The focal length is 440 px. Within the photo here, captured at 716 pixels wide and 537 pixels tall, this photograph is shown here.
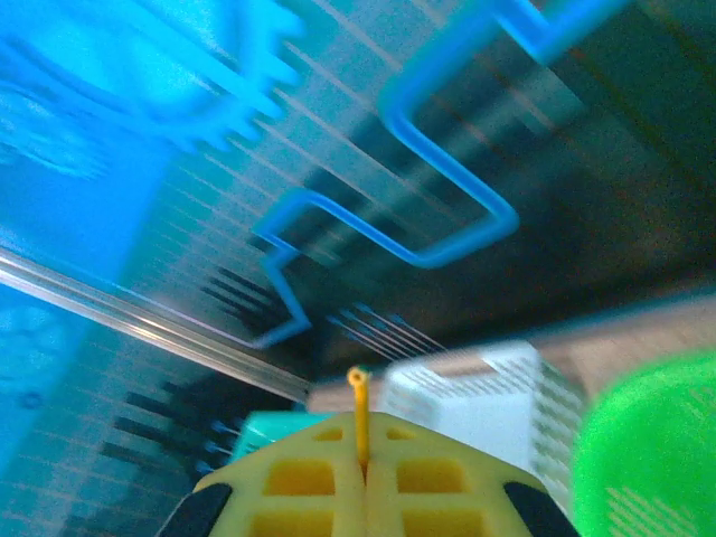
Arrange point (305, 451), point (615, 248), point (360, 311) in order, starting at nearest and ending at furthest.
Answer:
point (305, 451)
point (615, 248)
point (360, 311)

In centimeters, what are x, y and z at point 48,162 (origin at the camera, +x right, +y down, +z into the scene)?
(-33.1, -11.7, 46.1)

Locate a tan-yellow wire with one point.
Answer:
(360, 408)

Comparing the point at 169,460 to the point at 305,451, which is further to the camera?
the point at 169,460

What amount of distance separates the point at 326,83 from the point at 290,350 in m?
0.554

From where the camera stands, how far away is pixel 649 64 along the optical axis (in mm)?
229

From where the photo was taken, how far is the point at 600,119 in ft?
0.860

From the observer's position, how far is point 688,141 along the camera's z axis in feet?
0.851

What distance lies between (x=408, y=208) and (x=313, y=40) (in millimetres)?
156

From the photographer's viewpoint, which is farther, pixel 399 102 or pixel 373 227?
pixel 373 227

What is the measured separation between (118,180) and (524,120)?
1.315 ft

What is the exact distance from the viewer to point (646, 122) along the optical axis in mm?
256

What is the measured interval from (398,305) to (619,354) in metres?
0.235

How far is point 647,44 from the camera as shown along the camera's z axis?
221 mm

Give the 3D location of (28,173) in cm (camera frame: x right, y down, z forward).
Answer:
(-37.4, -11.2, 48.9)

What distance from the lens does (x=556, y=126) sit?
27.4 cm

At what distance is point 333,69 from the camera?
281 millimetres

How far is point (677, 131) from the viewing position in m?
0.256
